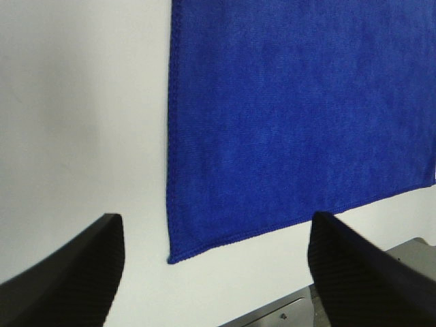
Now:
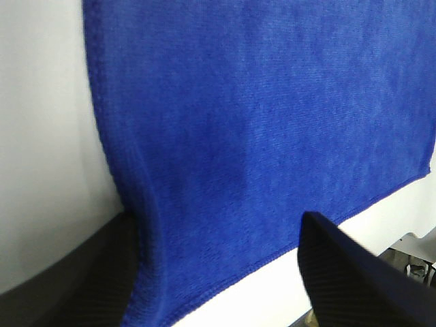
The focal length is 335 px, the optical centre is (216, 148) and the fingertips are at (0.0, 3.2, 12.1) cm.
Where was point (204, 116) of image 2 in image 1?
[236, 115]
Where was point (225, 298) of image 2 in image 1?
[251, 243]
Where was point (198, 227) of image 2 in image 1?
[231, 189]
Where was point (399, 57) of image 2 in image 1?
[393, 82]
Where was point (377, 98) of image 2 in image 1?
[373, 113]
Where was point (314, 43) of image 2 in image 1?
[315, 70]
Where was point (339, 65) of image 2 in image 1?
[337, 86]
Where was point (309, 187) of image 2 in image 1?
[315, 176]
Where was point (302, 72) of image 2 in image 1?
[306, 90]
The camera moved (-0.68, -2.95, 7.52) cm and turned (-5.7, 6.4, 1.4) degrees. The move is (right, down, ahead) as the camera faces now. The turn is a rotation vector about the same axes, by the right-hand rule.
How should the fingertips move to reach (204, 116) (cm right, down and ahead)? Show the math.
Same point in image 1: (236, 115)
Lens distortion: small
Corrected for the turn = (236, 115) rotated by (5.7, -6.4, -1.4) degrees = (197, 81)
Parallax in y = 81 - 116 = -35 px
Pixels from centre = 81 - 148 = -67 px
Depth = (focal length * move down - pixels from centre * move ahead) / parallax = (335 * (-2.95) - (-67) * 7.52) / (-35) = (-988.25 - (-503.84)) / (-35) = -484.41 / (-35) = 13.8 cm
Right of the camera = (x - centre x) * depth / focal length = (204 - 216) * 13.8 / 335 = -0.5 cm
Down from the camera = (y - centre y) * depth / focal length = (116 - 148) * 13.8 / 335 = -1.3 cm
Offset = (right, down, depth) - fingertips = (-0.5, -1.3, 13.8) - (0.0, 3.2, 12.1) = (-0.5, -4.5, 1.7) cm
If I closed now, would that point be between the fingertips? no
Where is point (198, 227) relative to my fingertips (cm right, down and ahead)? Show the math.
Same point in image 1: (231, 189)
Lens distortion: small
Corrected for the turn = (231, 189) rotated by (5.7, -6.4, -1.4) degrees = (194, 156)
Parallax in y = 156 - 227 = -71 px
Pixels from centre = 156 - 148 = 8 px
Depth = (focal length * move down - pixels from centre * move ahead) / parallax = (335 * (-2.95) - 8 * 7.52) / (-71) = (-988.25 - 60.16) / (-71) = -1048.41 / (-71) = 14.8 cm
Right of the camera = (x - centre x) * depth / focal length = (198 - 216) * 14.8 / 335 = -0.8 cm
Down from the camera = (y - centre y) * depth / focal length = (227 - 148) * 14.8 / 335 = 3.5 cm
Offset = (right, down, depth) - fingertips = (-0.8, 3.5, 14.8) - (0.0, 3.2, 12.1) = (-0.8, 0.3, 2.7) cm
If I closed now, would that point be between the fingertips? no
